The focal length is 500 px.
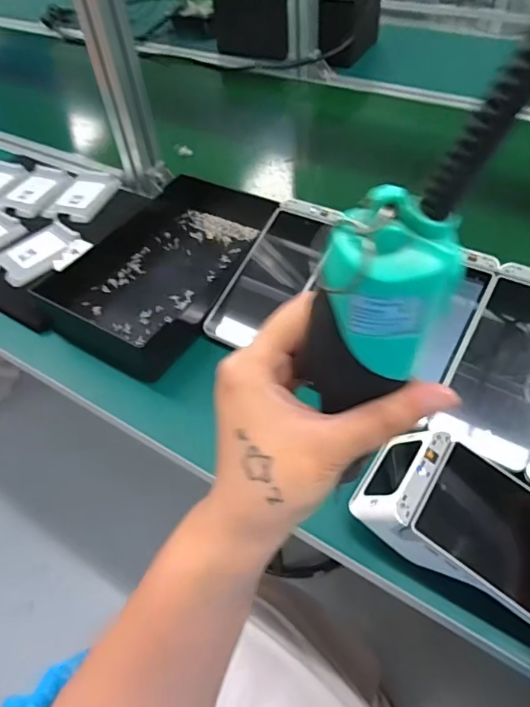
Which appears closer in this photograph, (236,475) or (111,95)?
(236,475)

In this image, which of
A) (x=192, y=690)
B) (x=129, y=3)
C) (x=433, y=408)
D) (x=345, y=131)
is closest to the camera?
(x=433, y=408)

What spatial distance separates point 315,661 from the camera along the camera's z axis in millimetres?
562

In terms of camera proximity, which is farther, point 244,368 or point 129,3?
point 129,3

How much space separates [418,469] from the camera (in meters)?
0.34

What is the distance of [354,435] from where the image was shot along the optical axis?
7.54 inches

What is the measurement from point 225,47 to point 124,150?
539 millimetres

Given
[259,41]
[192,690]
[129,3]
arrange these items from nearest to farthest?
[192,690] < [259,41] < [129,3]

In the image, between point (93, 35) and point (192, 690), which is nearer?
point (192, 690)

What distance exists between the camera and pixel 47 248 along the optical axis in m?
0.63

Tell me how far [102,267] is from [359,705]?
571mm

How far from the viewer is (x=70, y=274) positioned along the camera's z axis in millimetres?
566

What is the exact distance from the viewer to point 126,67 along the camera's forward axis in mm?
584

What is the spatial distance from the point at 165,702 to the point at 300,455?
14.7 cm

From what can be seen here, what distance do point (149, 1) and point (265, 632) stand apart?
4.574ft

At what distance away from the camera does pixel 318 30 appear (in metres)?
0.89

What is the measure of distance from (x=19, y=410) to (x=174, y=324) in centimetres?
118.3

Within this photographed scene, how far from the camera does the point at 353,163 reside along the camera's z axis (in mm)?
847

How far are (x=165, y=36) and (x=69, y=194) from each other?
2.010 ft

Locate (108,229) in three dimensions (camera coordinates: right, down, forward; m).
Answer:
(-0.196, -0.156, 0.624)

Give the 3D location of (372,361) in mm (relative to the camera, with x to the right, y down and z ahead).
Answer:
(38, 3, 174)

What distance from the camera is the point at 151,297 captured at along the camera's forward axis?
0.57 meters

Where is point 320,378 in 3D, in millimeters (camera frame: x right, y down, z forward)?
(22, 10, 199)
